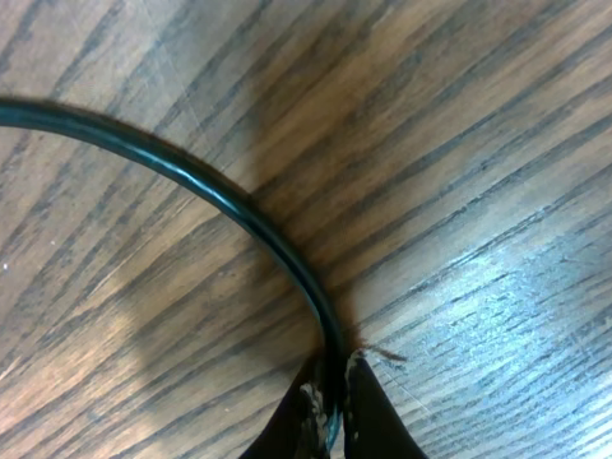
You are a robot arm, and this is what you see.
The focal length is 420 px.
### Tell me the distance from the camera to pixel column 319, row 42. In cm, please.
6.9

### Please tell me the depth of pixel column 213, row 349 as seen from the camera. In cm, please.
9.7

### What distance is pixel column 464, row 190 from the camera at (cm)?
7.5

### What's the depth of pixel column 358, row 204 in this frame (cm)?
7.9

